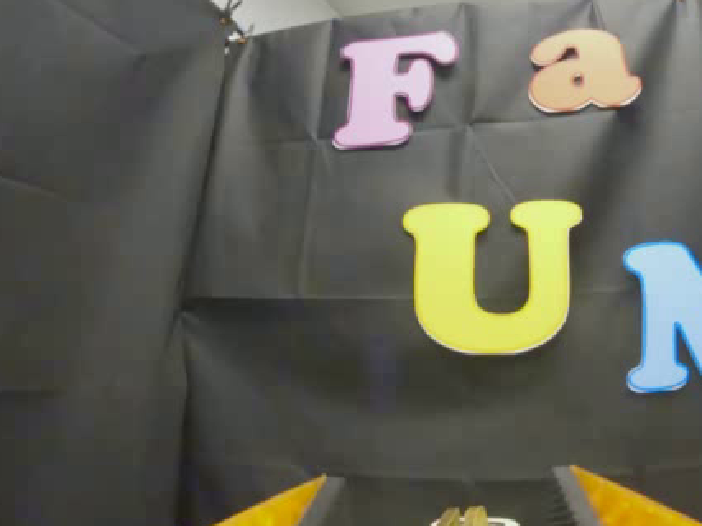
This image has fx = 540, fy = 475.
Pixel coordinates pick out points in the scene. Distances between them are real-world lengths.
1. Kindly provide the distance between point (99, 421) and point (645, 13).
They're about 160.5 centimetres apart.
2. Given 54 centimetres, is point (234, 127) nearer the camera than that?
No.
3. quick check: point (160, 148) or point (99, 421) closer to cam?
That would be point (99, 421).
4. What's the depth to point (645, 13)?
Its depth is about 97.3 centimetres.
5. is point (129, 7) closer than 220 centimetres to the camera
Yes.
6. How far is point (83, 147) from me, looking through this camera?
About 97.7 centimetres from the camera.
